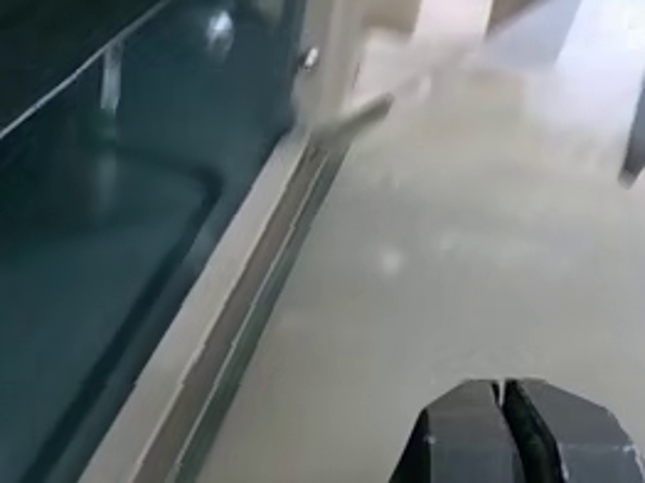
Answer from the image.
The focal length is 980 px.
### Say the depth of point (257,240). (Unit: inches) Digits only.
12.3

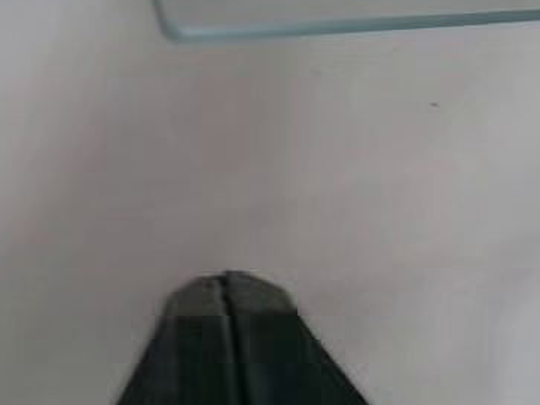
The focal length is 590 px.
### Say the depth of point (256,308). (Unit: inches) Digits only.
3.1

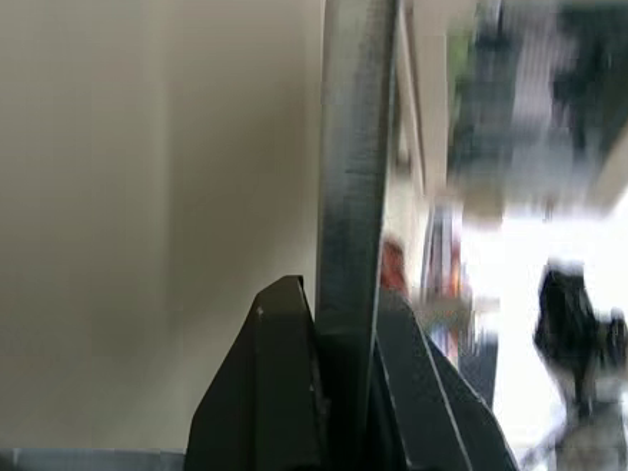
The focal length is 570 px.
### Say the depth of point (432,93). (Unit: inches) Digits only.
14.8

